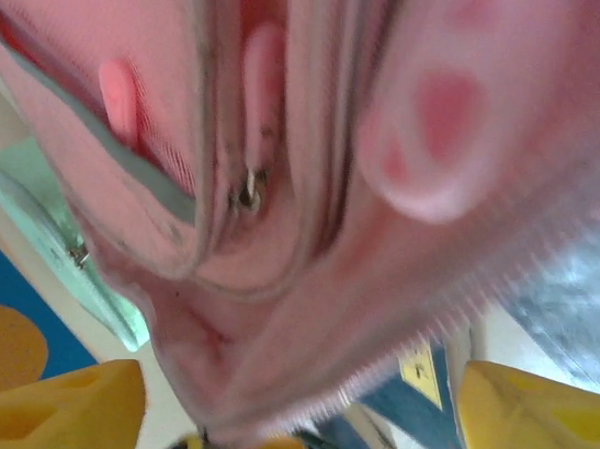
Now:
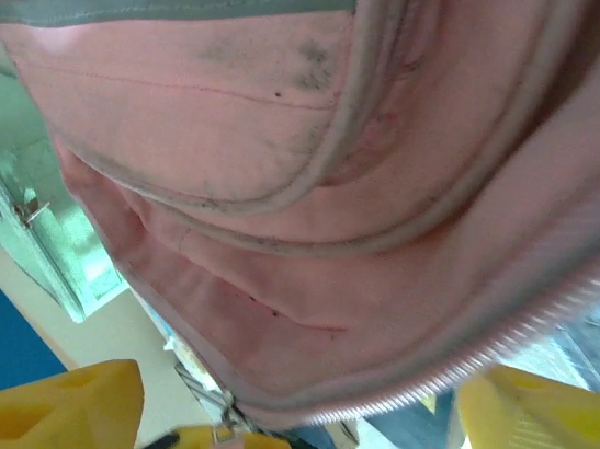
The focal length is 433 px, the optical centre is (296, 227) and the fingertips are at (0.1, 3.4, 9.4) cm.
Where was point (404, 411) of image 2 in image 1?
[420, 410]
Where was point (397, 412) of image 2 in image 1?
[415, 412]
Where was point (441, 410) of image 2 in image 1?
[446, 407]
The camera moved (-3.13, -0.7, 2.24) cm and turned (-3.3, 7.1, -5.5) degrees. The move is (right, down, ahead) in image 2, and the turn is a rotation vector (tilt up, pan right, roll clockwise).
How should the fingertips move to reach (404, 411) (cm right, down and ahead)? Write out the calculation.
In image 1: (420, 410)
Lens distortion: small
Corrected for the turn = (420, 410) rotated by (3.3, -7.1, 5.5) degrees = (346, 385)
Disparity in x = 346 - 404 = -58 px
Pixels from centre = 346 - 296 = 50 px
Depth = (focal length × move right - pixels from centre × move ahead) / disparity = (433 × (-3.13) - 50 × 2.24) / (-58) = (-1355.29 - 112) / (-58) = -1467.29 / (-58) = 25.3 cm
Right of the camera = (x - centre x) × depth / focal length = (404 - 296) × 25.3 / 433 = 6.3 cm
Down from the camera = (y - centre y) × depth / focal length = (411 - 227) × 25.3 / 433 = 10.8 cm
From the fingertips = (right, down, depth) - fingertips = (6.3, 10.8, 25.3) - (0.1, 3.4, 9.4) = (6.2, 7.4, 15.9) cm
Between the fingers? no
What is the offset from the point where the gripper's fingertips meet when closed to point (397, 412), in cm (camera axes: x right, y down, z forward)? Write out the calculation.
In image 1: (415, 412)
Lens distortion: small
Corrected for the turn = (415, 412) rotated by (3.3, -7.1, 5.5) degrees = (341, 387)
Disparity in x = 341 - 397 = -56 px
Pixels from centre = 341 - 296 = 45 px
Depth = (focal length × move right - pixels from centre × move ahead) / disparity = (433 × (-3.13) - 45 × 2.24) / (-56) = (-1355.29 - 100.8) / (-56) = -1456.09 / (-56) = 26.0 cm
Right of the camera = (x - centre x) × depth / focal length = (397 - 296) × 26.0 / 433 = 6.1 cm
Down from the camera = (y - centre y) × depth / focal length = (412 - 227) × 26.0 / 433 = 11.1 cm
From the fingertips = (right, down, depth) - fingertips = (6.1, 11.1, 26.0) - (0.1, 3.4, 9.4) = (6.0, 7.7, 16.6) cm
Between the fingers? no
